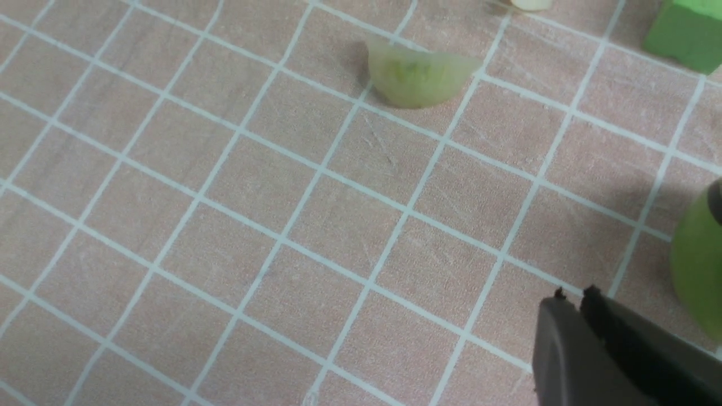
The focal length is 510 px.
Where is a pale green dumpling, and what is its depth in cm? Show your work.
Location: (419, 78)
Edges: (369, 68), (461, 88)
Size in pixels = √((461 − 369)² + (88 − 68)²) = 94 px
Actual size ≈ 4.7 cm
Depth = focal length × actual size / size in pixels = 510 × 4.7 / 94 = 25.5 cm
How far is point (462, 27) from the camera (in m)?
0.271
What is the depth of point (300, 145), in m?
0.260
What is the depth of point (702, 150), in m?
0.241
